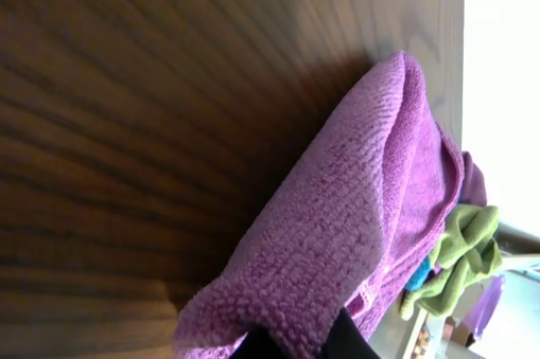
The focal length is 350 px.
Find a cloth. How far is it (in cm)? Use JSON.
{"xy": [466, 251], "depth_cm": 43.1}
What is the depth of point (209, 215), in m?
0.103
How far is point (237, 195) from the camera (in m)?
0.111
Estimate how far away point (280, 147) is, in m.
0.124
